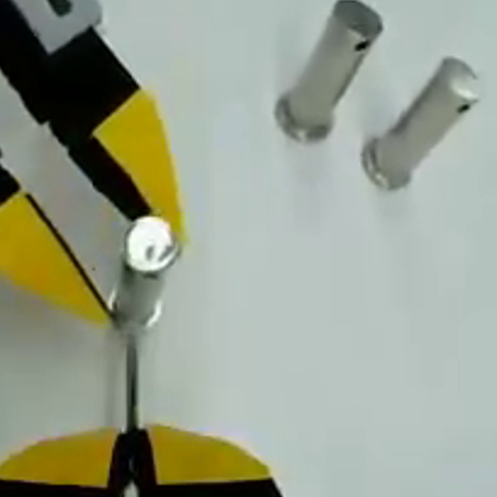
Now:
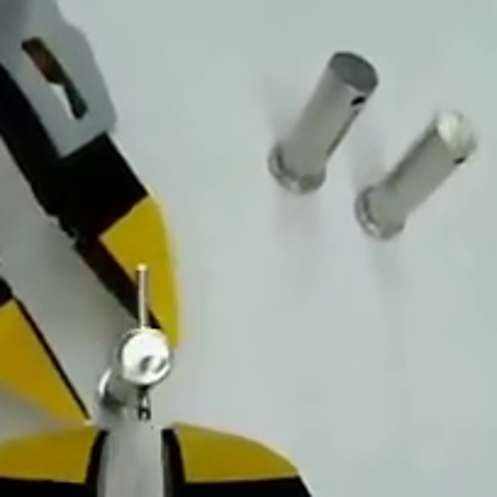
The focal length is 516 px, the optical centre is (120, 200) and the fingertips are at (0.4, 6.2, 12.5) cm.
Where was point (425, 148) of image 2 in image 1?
[430, 96]
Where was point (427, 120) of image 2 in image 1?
[433, 69]
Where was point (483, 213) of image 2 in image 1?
[492, 170]
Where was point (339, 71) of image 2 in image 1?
[343, 17]
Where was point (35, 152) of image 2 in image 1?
[22, 53]
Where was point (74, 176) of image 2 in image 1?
[63, 75]
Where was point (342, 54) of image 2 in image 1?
[346, 1]
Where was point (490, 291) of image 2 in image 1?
out of view
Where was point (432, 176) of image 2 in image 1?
[437, 124]
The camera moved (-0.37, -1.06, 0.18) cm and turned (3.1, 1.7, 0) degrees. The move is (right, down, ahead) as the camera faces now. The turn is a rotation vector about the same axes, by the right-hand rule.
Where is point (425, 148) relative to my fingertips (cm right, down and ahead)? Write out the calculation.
Match in image 1: (430, 96)
Lens distortion: too large to triangulate
Estimated depth ≈ 16.3 cm
Right of the camera ≈ 11.0 cm
Down from the camera ≈ -1.9 cm
From the fingertips = (right, down, depth) − fingertips = (11.0, -1.9, 16.3) − (0.4, 6.2, 12.5) = (10.6, -8.1, 3.8) cm
Is that point where the fingertips would close? no
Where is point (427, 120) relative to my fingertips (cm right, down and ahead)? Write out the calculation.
Match in image 1: (433, 69)
Lens distortion: too large to triangulate
Estimated depth ≈ 24.0 cm
Right of the camera ≈ 16.5 cm
Down from the camera ≈ -4.3 cm
From the fingertips = (right, down, depth) − fingertips = (16.5, -4.3, 24.0) − (0.4, 6.2, 12.5) = (16.1, -10.5, 11.5) cm
Is that point where the fingertips would close? no
